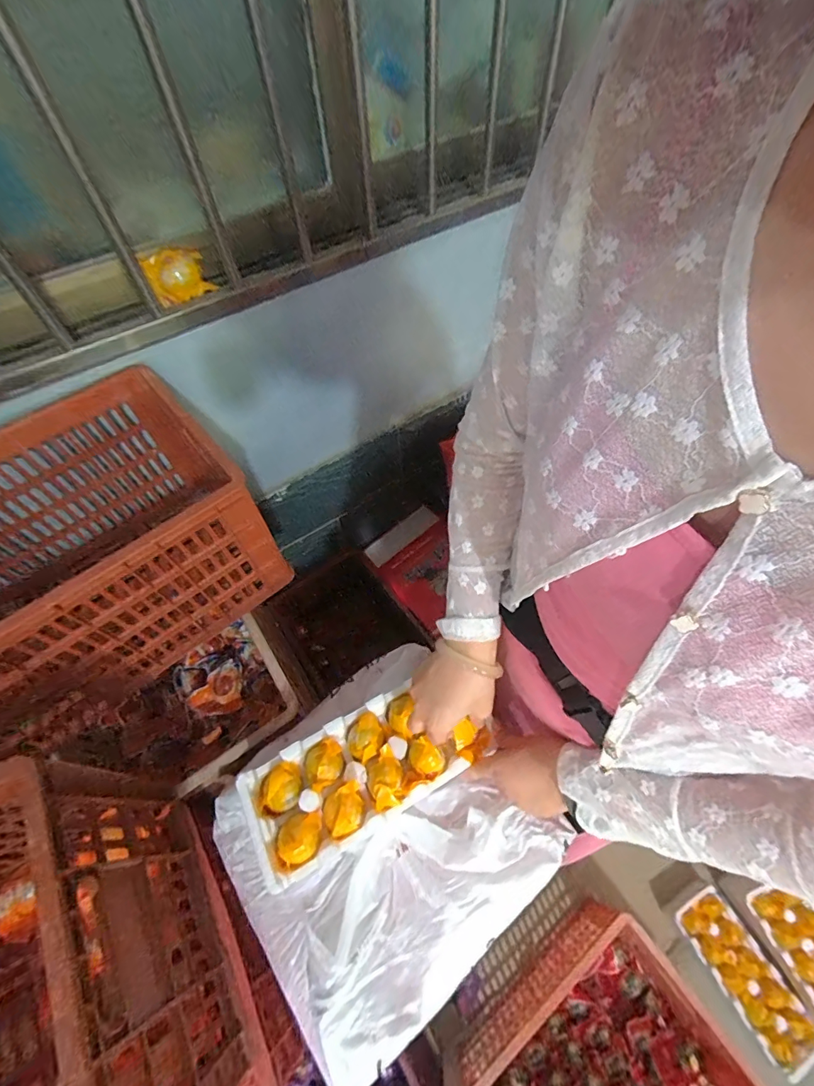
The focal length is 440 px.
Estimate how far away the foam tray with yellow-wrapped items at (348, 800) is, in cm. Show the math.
Endpoints: (262, 871), (489, 730)
True size ~ 30.6 cm
Size in pixels = sqrt((489 - 262)**2 + (871 - 730)**2) = 267 px
Depth = focal length * true size / size in pixels = 440 * 30.6 / 267 = 50.4 cm
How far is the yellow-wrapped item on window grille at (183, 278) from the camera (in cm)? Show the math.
Endpoints: (146, 279), (202, 256)
True size ~ 8.6 cm
Size in pixels = sqrt((202 - 146)**2 + (279 - 256)**2) = 61 px
Depth = focal length * true size / size in pixels = 440 * 8.6 / 61 = 62.0 cm
